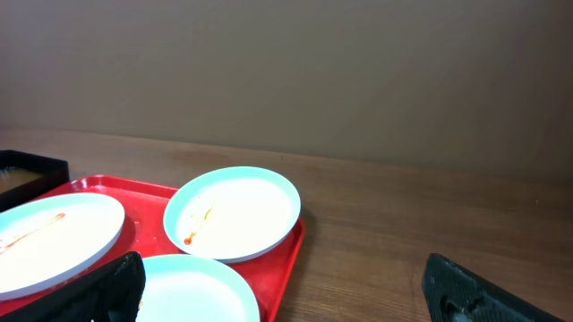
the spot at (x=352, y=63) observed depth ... 54.4 cm
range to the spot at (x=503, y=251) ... 36.9 cm
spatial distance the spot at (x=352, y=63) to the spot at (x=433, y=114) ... 18.5 cm
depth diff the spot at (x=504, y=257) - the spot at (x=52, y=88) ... -35.0 cm
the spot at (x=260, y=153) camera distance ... 64.1 cm
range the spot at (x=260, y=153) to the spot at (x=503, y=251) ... 45.1 cm
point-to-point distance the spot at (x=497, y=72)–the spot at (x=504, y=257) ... 32.2 cm
